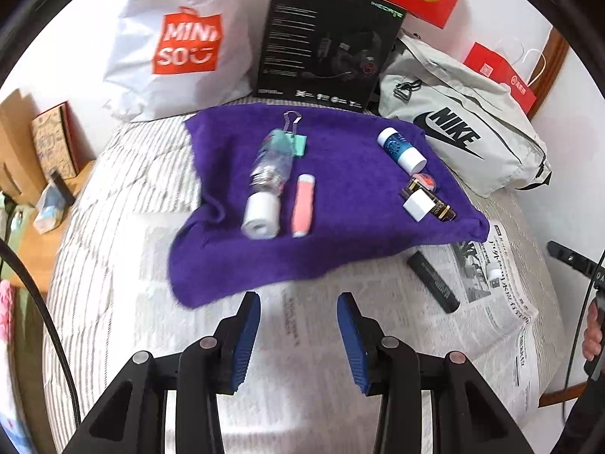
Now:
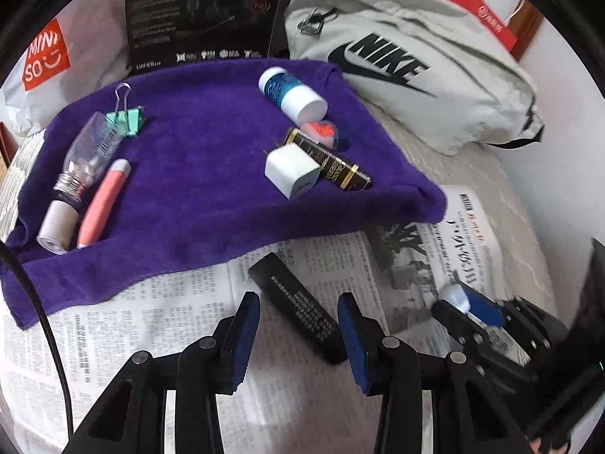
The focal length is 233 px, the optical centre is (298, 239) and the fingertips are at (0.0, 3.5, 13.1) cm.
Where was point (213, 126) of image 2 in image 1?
[358, 165]
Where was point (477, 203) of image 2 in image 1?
[503, 231]
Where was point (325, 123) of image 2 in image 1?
[426, 176]
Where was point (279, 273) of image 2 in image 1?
[424, 261]
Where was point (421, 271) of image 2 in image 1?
[477, 269]
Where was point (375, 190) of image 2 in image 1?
[458, 220]
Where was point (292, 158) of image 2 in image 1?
[423, 199]
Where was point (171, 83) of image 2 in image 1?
[313, 120]
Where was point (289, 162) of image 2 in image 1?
[422, 202]
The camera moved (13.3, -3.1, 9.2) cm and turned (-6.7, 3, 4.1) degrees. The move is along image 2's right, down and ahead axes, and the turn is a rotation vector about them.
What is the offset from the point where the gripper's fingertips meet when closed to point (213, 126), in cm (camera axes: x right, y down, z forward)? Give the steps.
Match in image 1: (358, 165)
Lens distortion: too large to triangulate
Depth by eye ≈ 18.5 cm
Right of the camera ≈ -7.8 cm
Down from the camera ≈ -10.3 cm
From the fingertips = (right, down, depth) − fingertips = (-7.8, -10.3, 18.5) − (0.0, 3.5, 13.1) = (-7.8, -13.8, 5.4) cm
Would the fingertips close on that exact spot? no
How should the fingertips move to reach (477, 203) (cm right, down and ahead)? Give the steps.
Match in image 1: (503, 231)
Lens distortion: too large to triangulate
Depth by eye ≈ 21.1 cm
Right of the camera ≈ 21.0 cm
Down from the camera ≈ -4.2 cm
From the fingertips = (right, down, depth) − fingertips = (21.0, -4.2, 21.1) − (0.0, 3.5, 13.1) = (21.0, -7.7, 8.0) cm
Would the fingertips close on that exact spot? no
